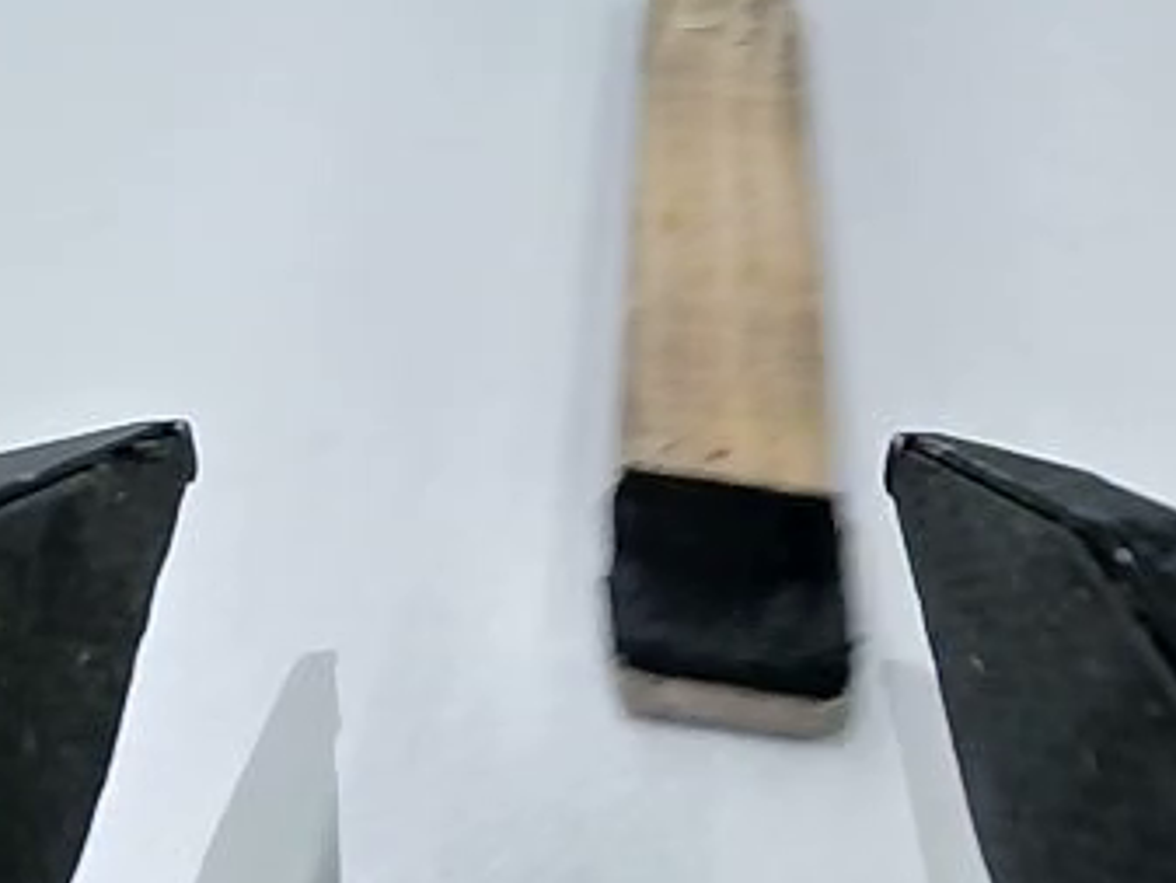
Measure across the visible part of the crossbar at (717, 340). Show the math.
Physical size ~ 2.3 cm
Edges: (622, 340), (825, 340)
Apparent size = 825 - 622 = 203 px
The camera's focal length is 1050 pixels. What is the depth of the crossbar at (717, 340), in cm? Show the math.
Depth = focal length * physical size / apparent size = 1050 * 2.3 / 203 = 11.9 cm
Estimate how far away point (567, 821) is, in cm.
10.7
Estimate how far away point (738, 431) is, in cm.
11.4
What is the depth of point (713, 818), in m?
0.107
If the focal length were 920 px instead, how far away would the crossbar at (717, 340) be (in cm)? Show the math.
Depth = focal length * physical size / apparent size = 920 * 2.3 / 203 = 10.4 cm
